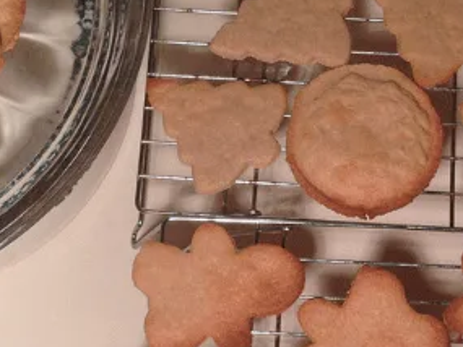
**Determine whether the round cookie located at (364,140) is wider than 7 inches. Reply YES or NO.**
NO

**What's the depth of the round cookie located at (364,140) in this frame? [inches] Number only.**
31.4

